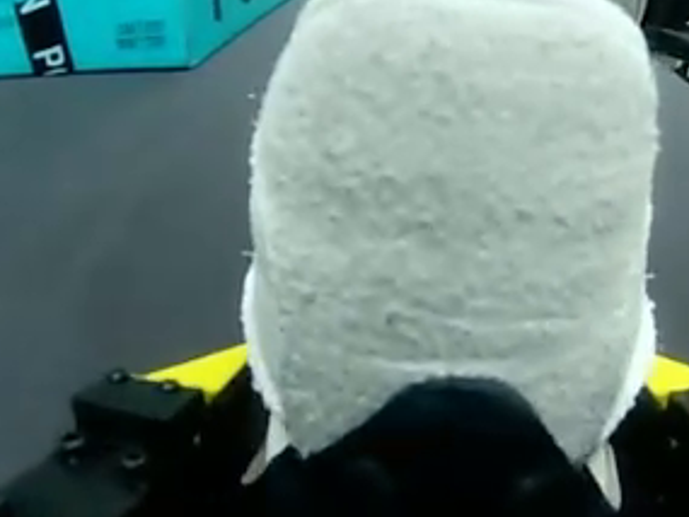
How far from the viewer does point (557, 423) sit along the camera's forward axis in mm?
65

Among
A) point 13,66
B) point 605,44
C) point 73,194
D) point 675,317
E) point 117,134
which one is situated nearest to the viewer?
point 605,44

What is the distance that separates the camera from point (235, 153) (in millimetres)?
264

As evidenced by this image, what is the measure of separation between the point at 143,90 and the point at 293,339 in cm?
34.2

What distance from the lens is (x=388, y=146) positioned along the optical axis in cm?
5.6

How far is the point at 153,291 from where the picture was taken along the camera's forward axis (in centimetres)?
18.3

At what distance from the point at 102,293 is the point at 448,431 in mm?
161

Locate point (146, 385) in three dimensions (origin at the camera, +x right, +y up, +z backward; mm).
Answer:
(-35, -23, -82)

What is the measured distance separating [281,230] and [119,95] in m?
0.341

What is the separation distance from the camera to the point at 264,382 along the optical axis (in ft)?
0.247

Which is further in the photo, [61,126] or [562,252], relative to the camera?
[61,126]

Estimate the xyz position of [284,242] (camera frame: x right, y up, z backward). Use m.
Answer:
(-0.008, 0.002, -0.065)

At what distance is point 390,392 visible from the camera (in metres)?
0.064

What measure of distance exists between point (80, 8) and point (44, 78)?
80 millimetres

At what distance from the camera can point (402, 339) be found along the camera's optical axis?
0.205 ft

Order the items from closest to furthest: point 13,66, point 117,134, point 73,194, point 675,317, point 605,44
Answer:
point 605,44
point 675,317
point 73,194
point 117,134
point 13,66

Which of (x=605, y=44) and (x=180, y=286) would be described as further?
(x=180, y=286)

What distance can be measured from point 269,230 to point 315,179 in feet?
0.033

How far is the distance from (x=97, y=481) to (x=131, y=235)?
0.534 feet

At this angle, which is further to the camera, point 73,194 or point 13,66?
point 13,66

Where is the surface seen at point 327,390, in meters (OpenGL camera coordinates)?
(-0.003, -0.018, -0.067)

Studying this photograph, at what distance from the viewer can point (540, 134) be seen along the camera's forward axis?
52 mm

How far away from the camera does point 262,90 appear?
333 mm
